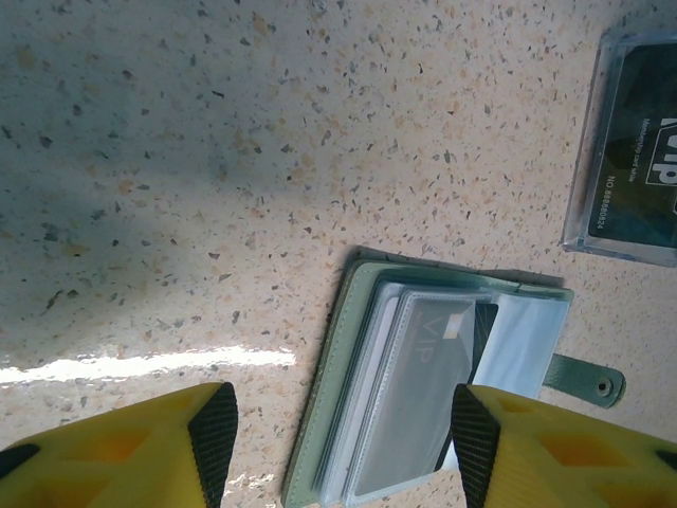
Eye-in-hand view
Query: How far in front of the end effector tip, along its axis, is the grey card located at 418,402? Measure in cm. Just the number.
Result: 5.5
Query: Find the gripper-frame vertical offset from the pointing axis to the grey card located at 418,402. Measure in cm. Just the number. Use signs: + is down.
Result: 5.8
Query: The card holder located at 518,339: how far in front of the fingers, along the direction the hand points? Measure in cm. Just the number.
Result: 9.5
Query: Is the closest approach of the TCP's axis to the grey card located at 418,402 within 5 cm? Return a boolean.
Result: false
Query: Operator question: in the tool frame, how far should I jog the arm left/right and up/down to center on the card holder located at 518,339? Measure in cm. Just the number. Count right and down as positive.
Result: 8.6, 5.7
